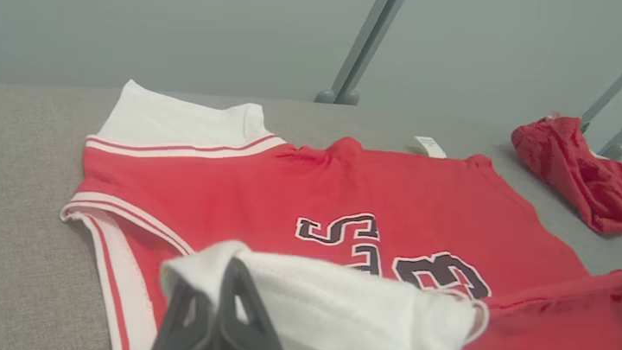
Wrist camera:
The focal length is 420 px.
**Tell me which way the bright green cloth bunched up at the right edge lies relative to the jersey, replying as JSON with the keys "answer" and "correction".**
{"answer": "to the right of the jersey", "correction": "The bunched-up cloth is red, not bright green."}

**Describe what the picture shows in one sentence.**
A dark gripper is at a piece of white fabric in front of a red jersey with white trim laid on a grey surface, with a crumpled red cloth off to the right.

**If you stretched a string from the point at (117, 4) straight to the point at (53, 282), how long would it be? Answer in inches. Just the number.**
20.1

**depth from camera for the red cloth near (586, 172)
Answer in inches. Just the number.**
20.8

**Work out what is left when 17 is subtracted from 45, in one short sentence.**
Subtracting 17 from 45 leaves 28.

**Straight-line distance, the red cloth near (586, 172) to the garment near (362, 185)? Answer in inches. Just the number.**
12.4

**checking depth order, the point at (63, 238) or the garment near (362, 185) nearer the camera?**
point at (63, 238)

